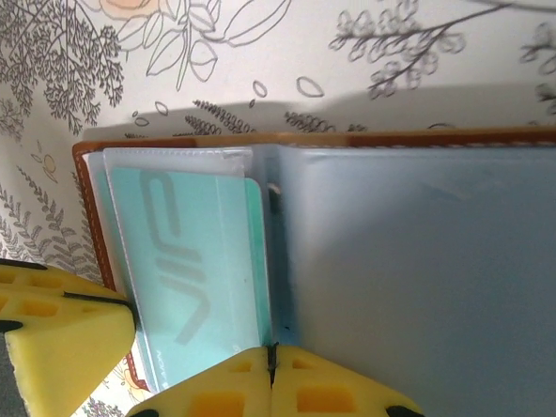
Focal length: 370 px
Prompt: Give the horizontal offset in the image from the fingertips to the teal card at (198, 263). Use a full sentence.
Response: The TCP must translate sideways to align with the teal card at (198, 263), by 2.0 centimeters left.

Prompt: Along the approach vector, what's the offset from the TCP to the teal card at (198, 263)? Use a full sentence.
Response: Along the gripper's pointing direction, the teal card at (198, 263) lies ahead of the fingertips by 1.7 centimeters.

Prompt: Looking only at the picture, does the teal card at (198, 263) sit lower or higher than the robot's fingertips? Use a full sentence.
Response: The teal card at (198, 263) is higher in the picture.

